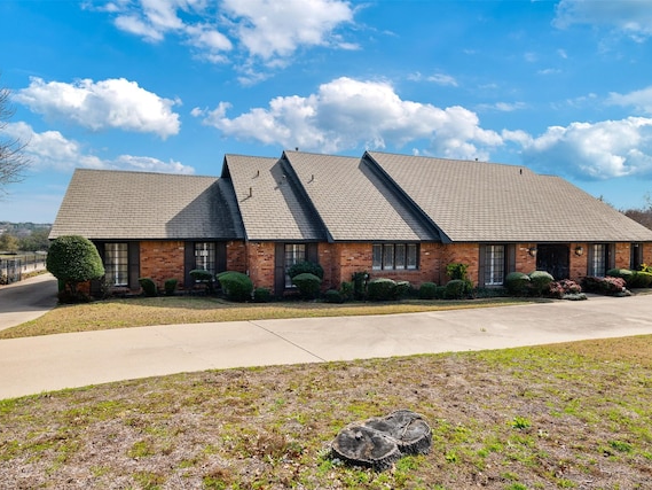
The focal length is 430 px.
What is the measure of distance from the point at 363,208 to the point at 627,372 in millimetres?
12863

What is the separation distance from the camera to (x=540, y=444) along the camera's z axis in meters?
4.67

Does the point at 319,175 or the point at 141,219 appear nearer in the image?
the point at 141,219

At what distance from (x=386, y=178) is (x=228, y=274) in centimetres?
1022

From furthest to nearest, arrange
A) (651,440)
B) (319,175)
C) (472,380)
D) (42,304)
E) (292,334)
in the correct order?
(319,175)
(42,304)
(292,334)
(472,380)
(651,440)

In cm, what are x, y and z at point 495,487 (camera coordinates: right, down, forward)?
(151, 216, 387)

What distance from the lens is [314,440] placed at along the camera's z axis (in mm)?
4618

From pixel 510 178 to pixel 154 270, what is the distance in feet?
64.2

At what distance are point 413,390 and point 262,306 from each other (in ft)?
29.5

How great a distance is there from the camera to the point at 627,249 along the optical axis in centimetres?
2170

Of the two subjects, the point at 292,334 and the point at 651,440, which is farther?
the point at 292,334

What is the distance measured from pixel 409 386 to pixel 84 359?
5.65m

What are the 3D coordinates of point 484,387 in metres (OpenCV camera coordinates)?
(2.35, 2.11, 6.43)

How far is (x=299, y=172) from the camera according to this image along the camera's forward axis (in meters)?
21.1

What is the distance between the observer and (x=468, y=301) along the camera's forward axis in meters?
16.7

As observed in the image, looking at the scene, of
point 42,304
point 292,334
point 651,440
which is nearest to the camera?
point 651,440

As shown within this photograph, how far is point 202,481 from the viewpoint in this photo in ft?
12.6

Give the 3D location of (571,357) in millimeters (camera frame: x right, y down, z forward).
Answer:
(4706, 2154, 8305)

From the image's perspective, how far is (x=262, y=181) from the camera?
20598 mm

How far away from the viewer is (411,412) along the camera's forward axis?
16.5 feet

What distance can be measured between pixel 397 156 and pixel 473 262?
28.4 ft

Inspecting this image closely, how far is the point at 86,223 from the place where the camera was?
16874mm

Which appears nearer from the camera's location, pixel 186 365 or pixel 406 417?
pixel 406 417
